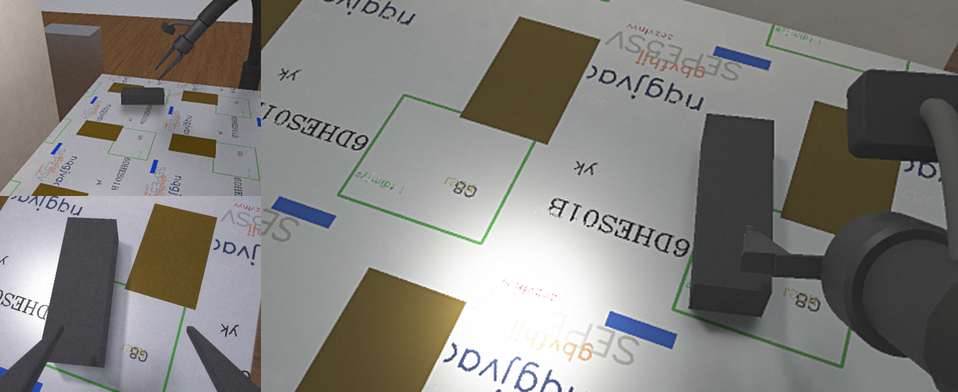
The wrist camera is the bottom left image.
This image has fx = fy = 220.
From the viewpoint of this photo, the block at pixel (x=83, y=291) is 22.2 cm away.
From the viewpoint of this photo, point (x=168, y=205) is 31.1 cm away.
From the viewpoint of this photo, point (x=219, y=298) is 26.4 cm away.
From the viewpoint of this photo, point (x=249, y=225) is 29.8 cm away.
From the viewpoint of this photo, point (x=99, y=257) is 23.5 cm away.
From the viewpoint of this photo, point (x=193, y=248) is 28.7 cm away.
